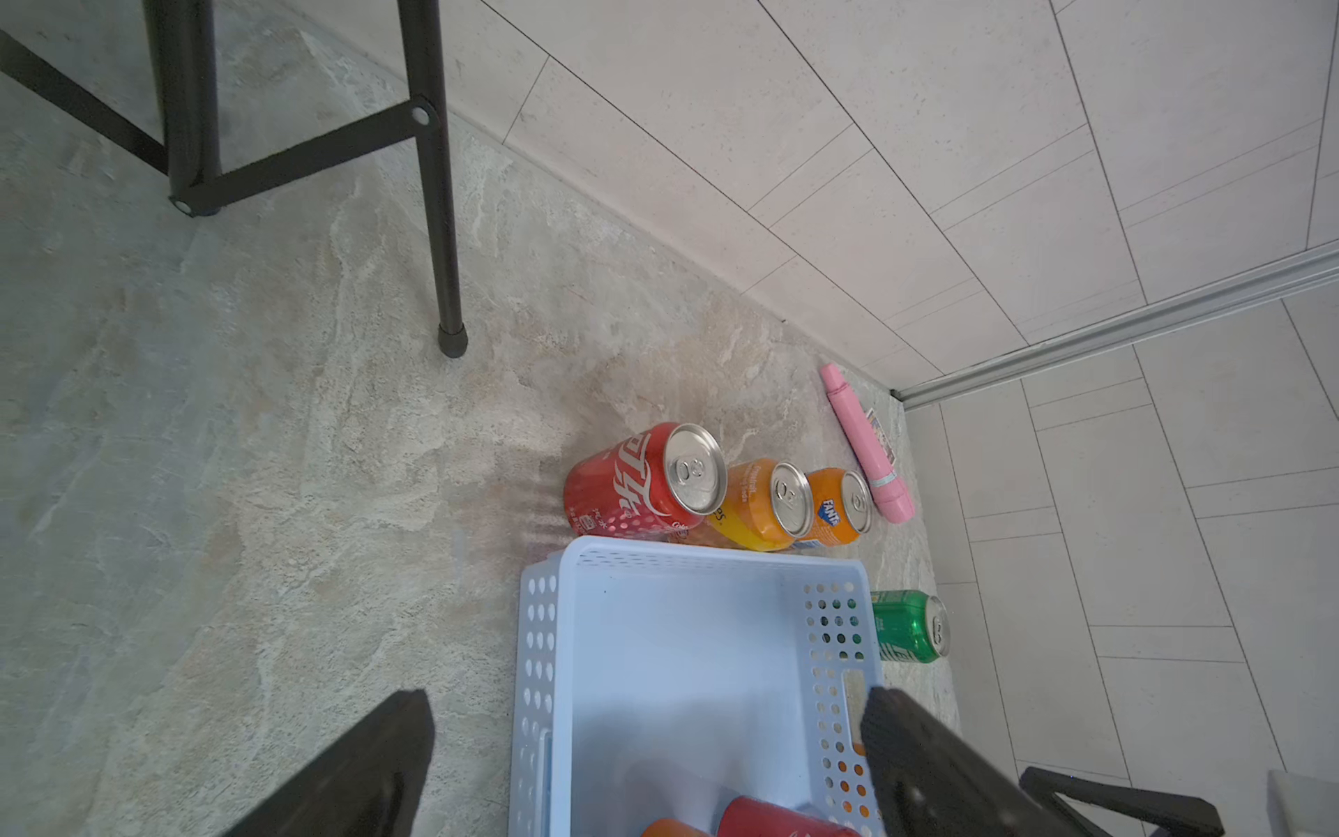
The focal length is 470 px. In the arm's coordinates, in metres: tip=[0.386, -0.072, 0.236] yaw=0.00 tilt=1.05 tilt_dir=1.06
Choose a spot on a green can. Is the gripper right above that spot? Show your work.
Green can: at (909, 612)
Going straight down, the gripper lands at: (384, 668)
Error right in the image: about 0.419 m
Error up in the image: about 0.037 m
Image right, in the arm's axes = (cos(yaw), sin(yaw)) = (cos(0.00), sin(0.00)) = (1.000, 0.000)
Image up, in the arm's axes = (-sin(yaw), cos(yaw)) = (0.000, 1.000)
Move = error right * image right + error up * image up = 0.419 * (1.000, 0.000) + 0.037 * (0.000, 1.000) = (0.419, 0.037) m
New position = tip + move = (0.386, -0.072) + (0.419, 0.037) = (0.805, -0.035) m
Distance to move = sqrt(0.419^2 + 0.037^2) = 0.421 m
Lined up (within 0.02 m)? 0.421 >= 0.02, so no
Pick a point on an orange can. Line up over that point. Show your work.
Orange can: at (844, 503)
Going straight down, the gripper lands at: (384, 668)
Error right in the image: about 0.295 m
Error up in the image: about 0.110 m
Image right, in the arm's axes = (cos(yaw), sin(yaw)) = (cos(0.00), sin(0.00)) = (1.000, 0.000)
Image up, in the arm's axes = (-sin(yaw), cos(yaw)) = (0.000, 1.000)
Move = error right * image right + error up * image up = 0.295 * (1.000, 0.000) + 0.110 * (0.000, 1.000) = (0.295, 0.110) m
New position = tip + move = (0.386, -0.072) + (0.295, 0.110) = (0.681, 0.038) m
Distance to move = sqrt(0.295^2 + 0.110^2) = 0.315 m
Already lined up (within 0.02 m)? 0.315 >= 0.02, so no
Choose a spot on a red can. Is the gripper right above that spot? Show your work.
Red can: at (644, 489)
Going straight down, the gripper lands at: (384, 668)
Error right in the image: about 0.098 m
Error up in the image: about 0.089 m
Image right, in the arm's axes = (cos(yaw), sin(yaw)) = (cos(0.00), sin(0.00)) = (1.000, 0.000)
Image up, in the arm's axes = (-sin(yaw), cos(yaw)) = (0.000, 1.000)
Move = error right * image right + error up * image up = 0.098 * (1.000, 0.000) + 0.089 * (0.000, 1.000) = (0.098, 0.089) m
New position = tip + move = (0.386, -0.072) + (0.098, 0.089) = (0.484, 0.017) m
Distance to move = sqrt(0.098^2 + 0.089^2) = 0.132 m
Lined up (within 0.02 m)? 0.132 >= 0.02, so no
